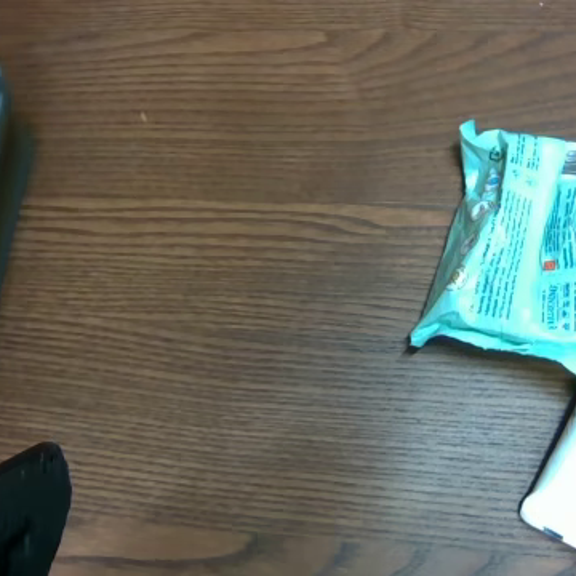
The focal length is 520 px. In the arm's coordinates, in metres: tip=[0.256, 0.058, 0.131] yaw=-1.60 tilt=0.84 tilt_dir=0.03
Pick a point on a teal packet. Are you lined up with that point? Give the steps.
Teal packet: pixel (511, 301)
Where the gripper would land if lowered vertically: (354, 488)
Gap right in the image ≈ 0.068 m
Gap up in the image ≈ 0.074 m
Image right, in the arm's axes = (cos(yaw), sin(yaw)) = (cos(-1.60), sin(-1.60)) = (-0.029, -1.000)
Image up, in the arm's axes = (-sin(yaw), cos(yaw)) = (1.000, -0.029)
Move = gap right × image right + gap up × image up = 0.068 × (-0.029, -1.000) + 0.074 × (1.000, -0.029) = (0.072, -0.070) m
Goal = tip + move = (0.256, 0.058) + (0.072, -0.070) = (0.328, -0.012) m
Length of the move = √(0.072² + (-0.070)²) = 0.100 m
Lined up (within 0.02 m)? 0.100 ≥ 0.02, so no
